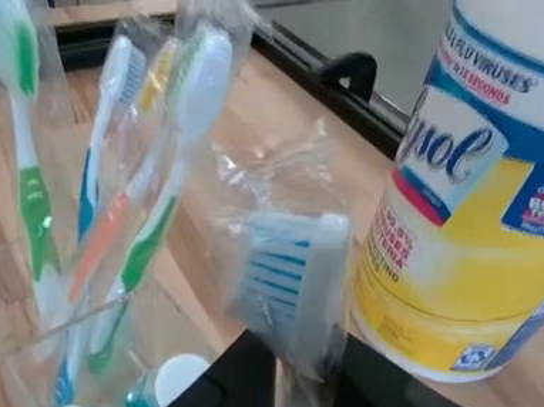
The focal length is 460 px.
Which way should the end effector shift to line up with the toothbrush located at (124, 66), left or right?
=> left
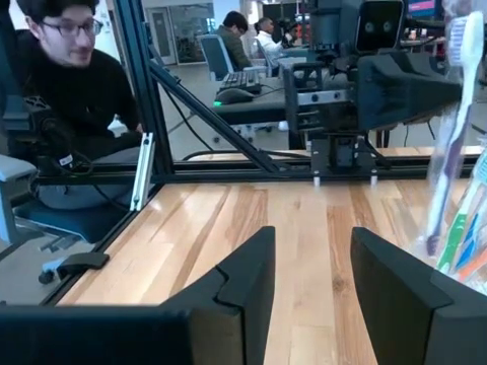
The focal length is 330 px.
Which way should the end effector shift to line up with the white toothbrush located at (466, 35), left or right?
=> right
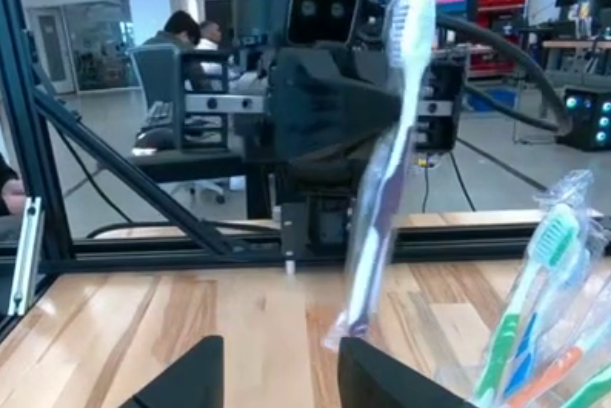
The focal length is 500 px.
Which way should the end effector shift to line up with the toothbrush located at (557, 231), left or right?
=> right
